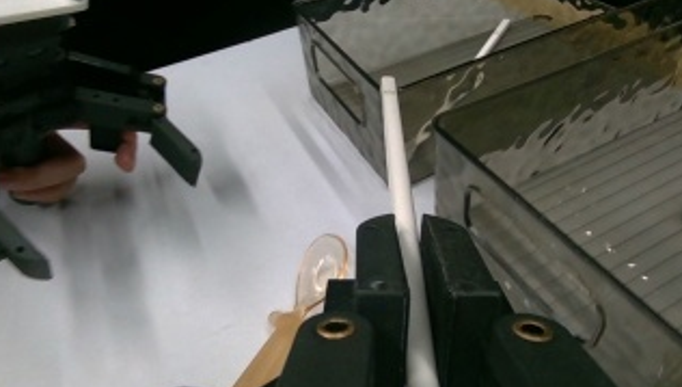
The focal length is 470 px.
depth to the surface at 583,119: 28.9 centimetres
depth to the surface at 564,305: 18.3 centimetres
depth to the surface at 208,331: 25.0 centimetres
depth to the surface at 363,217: 29.6 centimetres
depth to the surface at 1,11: 21.9 centimetres
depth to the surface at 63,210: 34.2 centimetres
